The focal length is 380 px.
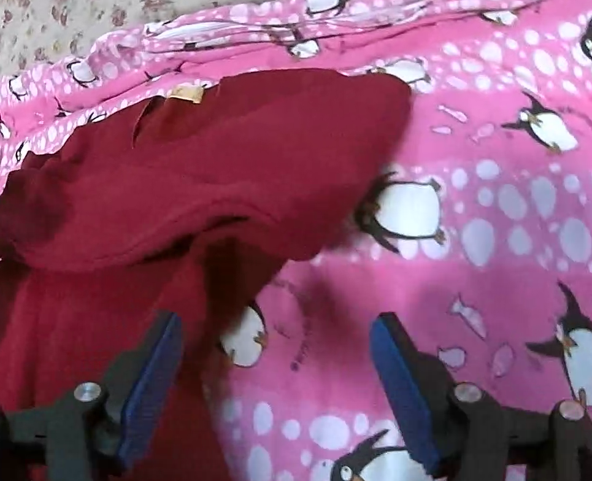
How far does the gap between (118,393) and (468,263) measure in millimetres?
153

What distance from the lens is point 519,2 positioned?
0.719 feet

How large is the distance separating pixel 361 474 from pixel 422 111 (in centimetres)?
21.6

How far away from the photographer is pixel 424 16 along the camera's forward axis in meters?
0.265

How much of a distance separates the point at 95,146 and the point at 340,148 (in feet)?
0.953

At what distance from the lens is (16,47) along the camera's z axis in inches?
17.57

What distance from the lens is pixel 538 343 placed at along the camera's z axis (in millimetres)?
134

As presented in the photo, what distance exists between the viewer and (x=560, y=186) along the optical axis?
0.544 feet

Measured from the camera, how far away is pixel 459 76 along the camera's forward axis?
0.240 meters

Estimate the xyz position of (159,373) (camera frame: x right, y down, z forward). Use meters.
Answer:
(-0.034, 0.035, 0.088)

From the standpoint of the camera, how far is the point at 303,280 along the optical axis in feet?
0.644

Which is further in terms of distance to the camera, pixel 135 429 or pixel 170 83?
pixel 170 83

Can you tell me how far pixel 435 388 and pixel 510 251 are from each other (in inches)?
4.30

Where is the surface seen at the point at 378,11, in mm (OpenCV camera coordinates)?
(71, -189, 266)

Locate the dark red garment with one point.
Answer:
(205, 170)

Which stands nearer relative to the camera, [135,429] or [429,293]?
[135,429]

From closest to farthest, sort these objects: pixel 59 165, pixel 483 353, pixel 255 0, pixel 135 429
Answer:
1. pixel 135 429
2. pixel 483 353
3. pixel 255 0
4. pixel 59 165

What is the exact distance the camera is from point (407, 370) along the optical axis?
8.6 centimetres
